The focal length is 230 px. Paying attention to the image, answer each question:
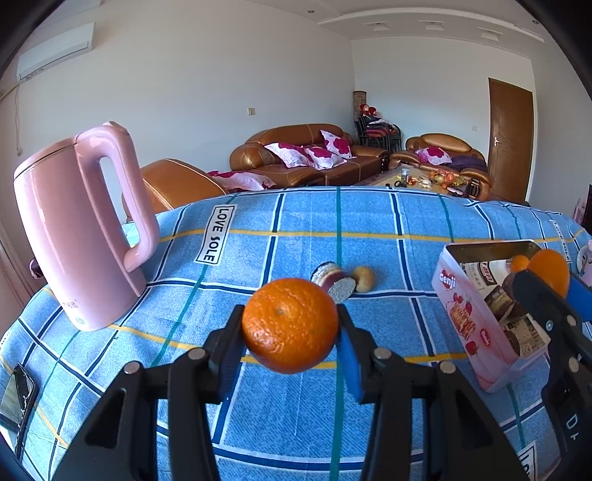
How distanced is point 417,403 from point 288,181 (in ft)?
5.966

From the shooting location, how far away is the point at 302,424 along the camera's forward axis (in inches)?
4.64

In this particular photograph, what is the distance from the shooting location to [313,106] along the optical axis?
286.3 centimetres

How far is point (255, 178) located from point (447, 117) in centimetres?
362.2

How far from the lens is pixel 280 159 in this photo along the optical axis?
83.74 inches

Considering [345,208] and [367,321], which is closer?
[367,321]

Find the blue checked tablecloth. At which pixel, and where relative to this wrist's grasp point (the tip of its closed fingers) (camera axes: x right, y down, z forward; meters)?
(296, 229), offset (0.009, -0.063, 0.146)

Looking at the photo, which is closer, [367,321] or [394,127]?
[367,321]

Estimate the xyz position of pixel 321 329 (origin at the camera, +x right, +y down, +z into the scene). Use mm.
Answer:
(13, 32, 91)

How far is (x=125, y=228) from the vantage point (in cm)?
37.8

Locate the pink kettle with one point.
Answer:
(80, 229)

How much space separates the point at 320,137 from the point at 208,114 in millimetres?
1494

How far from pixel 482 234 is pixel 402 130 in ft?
13.510

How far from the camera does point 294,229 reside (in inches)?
10.93

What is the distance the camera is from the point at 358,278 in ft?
0.693

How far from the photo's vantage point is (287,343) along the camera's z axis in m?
0.087

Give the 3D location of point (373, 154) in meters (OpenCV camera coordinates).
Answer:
(1.206, -1.420, 2.877)

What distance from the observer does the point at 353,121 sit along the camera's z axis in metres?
3.611

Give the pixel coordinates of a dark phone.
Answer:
(17,396)

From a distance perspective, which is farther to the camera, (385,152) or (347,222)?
(385,152)
